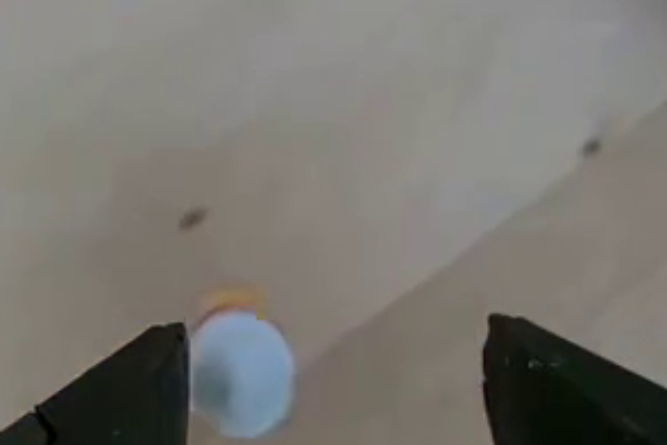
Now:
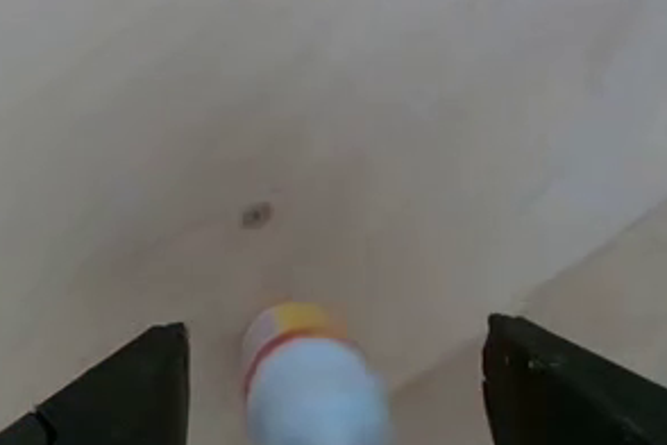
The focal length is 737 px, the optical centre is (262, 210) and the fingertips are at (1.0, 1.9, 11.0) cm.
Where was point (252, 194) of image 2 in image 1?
[190, 201]
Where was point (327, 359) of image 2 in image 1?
[249, 328]
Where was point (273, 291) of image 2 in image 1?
[209, 280]
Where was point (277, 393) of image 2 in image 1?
[208, 355]
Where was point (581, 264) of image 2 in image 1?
[464, 257]
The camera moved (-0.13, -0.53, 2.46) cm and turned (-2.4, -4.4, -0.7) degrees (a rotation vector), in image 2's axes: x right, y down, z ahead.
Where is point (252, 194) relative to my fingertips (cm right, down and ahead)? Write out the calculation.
In image 1: (190, 201)
Lens distortion: small
Without the rotation = (190, 201) rotated by (2.4, 4.4, 0.7) degrees = (247, 170)
Parallax in y = 170 - 194 = -24 px
Pixels from centre = 170 - 210 = -40 px
Depth = (focal length × move down - pixels from centre × move ahead) / parallax = (737 × (-0.53) - (-40) × 2.46) / (-24) = (-390.61 - (-98.4)) / (-24) = -292.21 / (-24) = 12.2 cm
Right of the camera = (x - centre x) × depth / focal length = (252 - 262) × 12.2 / 737 = -0.2 cm
Down from the camera = (y - centre y) × depth / focal length = (194 - 210) × 12.2 / 737 = -0.3 cm
From the fingertips = (right, down, depth) - fingertips = (-0.2, -0.3, 12.2) - (1.0, 1.9, 11.0) = (-1.2, -2.2, 1.2) cm
Would the fingertips close on that exact spot? no
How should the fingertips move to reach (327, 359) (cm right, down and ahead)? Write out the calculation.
In image 1: (249, 328)
Lens distortion: small
Without the rotation = (249, 328) rotated by (2.4, 4.4, 0.7) degrees = (304, 297)
Parallax in y = 297 - 359 = -62 px
Pixels from centre = 297 - 210 = 87 px
Depth = (focal length × move down - pixels from centre × move ahead) / parallax = (737 × (-0.53) - 87 × 2.46) / (-62) = (-390.61 - 214.02) / (-62) = -604.63 / (-62) = 9.8 cm
Right of the camera = (x - centre x) × depth / focal length = (327 - 262) × 9.8 / 737 = 0.9 cm
Down from the camera = (y - centre y) × depth / focal length = (359 - 210) × 9.8 / 737 = 2.0 cm
From the fingertips = (right, down, depth) - fingertips = (0.9, 2.0, 9.8) - (1.0, 1.9, 11.0) = (-0.1, 0.1, -1.2) cm
Would the fingertips close on that exact spot? yes
